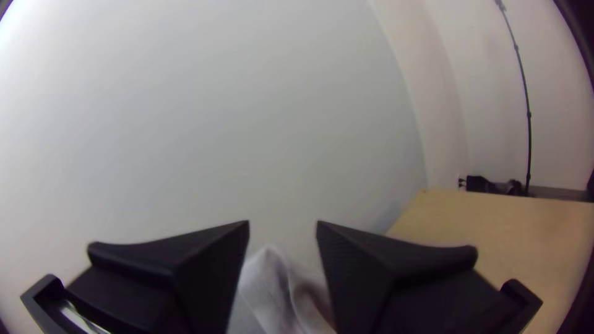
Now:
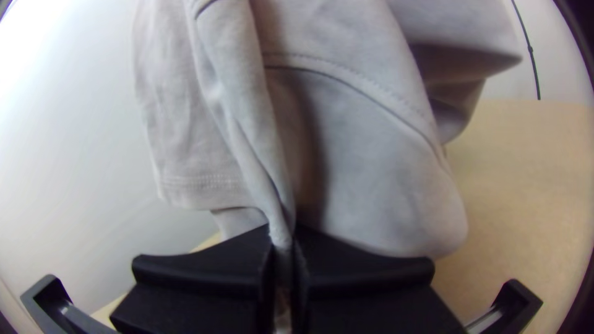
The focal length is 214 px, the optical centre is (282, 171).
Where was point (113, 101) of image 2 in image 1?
[172, 182]
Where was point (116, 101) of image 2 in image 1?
[176, 184]
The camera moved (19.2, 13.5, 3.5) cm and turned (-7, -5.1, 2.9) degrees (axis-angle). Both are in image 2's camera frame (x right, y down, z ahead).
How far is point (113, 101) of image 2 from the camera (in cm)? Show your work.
Match in image 1: (172, 182)
Lens distortion: too large to triangulate
Depth by eye ≈ 32.8 cm
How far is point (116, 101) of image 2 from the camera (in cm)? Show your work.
Match in image 1: (176, 184)
Lens distortion: too large to triangulate
Depth by eye ≈ 33.2 cm
